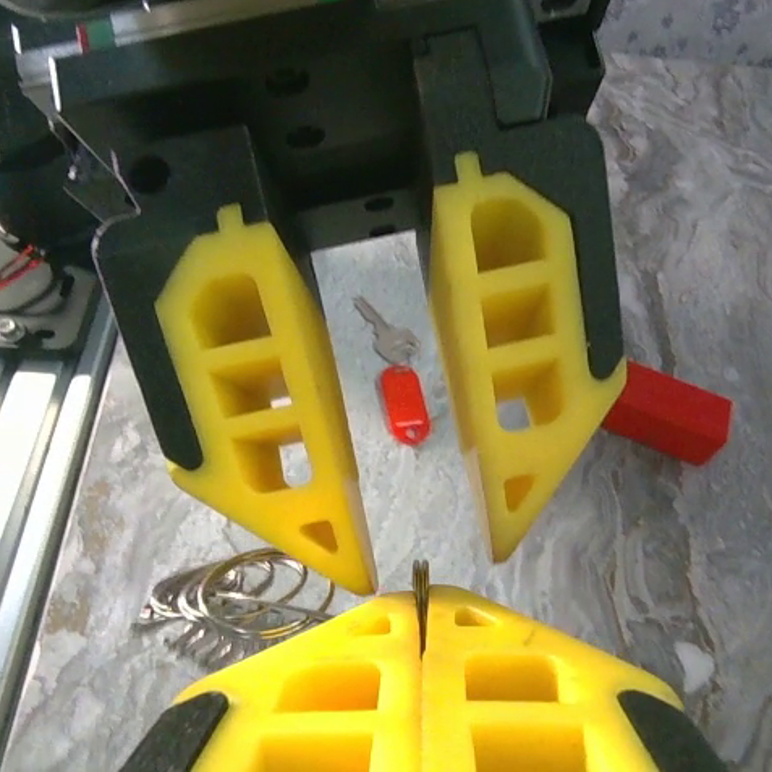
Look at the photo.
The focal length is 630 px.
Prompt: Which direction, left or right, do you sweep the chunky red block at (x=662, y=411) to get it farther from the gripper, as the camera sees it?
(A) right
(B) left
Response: A

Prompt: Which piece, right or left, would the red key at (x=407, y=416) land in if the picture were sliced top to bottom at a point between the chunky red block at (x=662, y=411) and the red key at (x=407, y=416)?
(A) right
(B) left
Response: B

